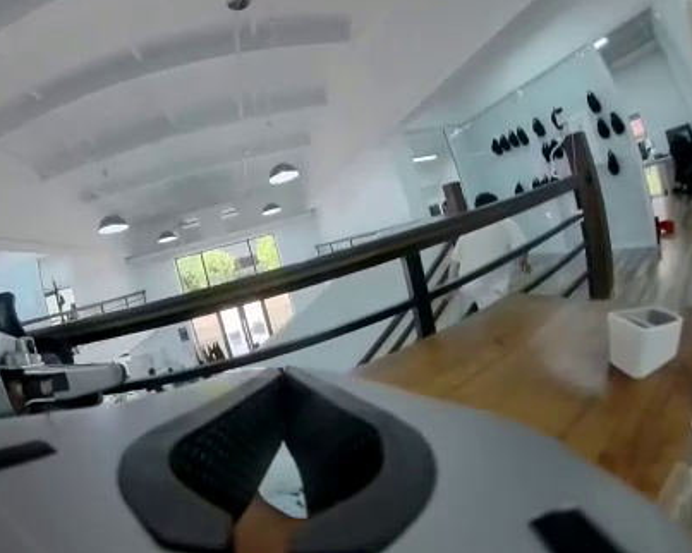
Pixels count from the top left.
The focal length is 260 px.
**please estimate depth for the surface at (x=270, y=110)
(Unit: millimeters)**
I'd say 3755mm.

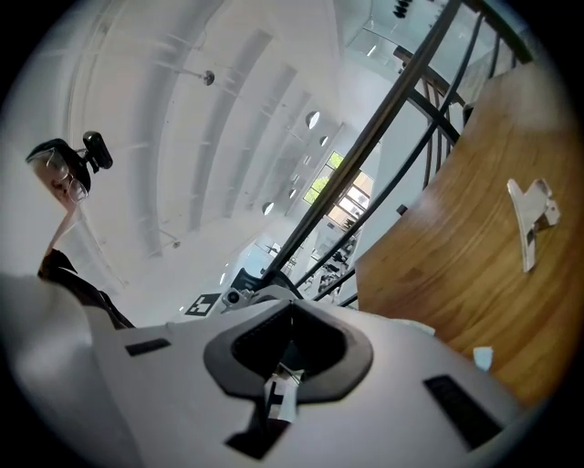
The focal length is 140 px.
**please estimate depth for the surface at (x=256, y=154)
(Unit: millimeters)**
I'd say 4227mm.

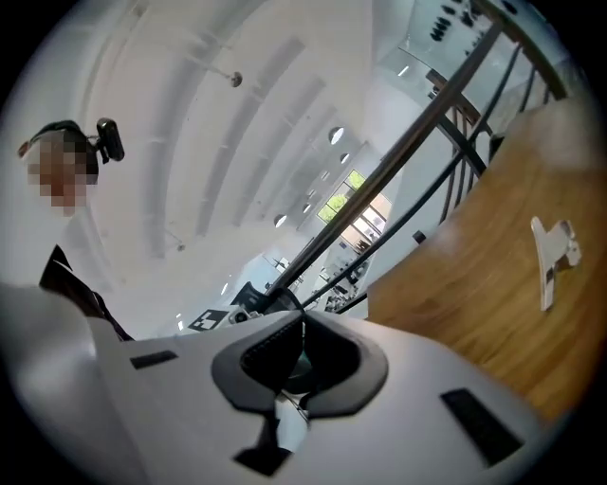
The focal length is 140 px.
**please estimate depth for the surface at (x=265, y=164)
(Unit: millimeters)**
I'd say 4149mm.

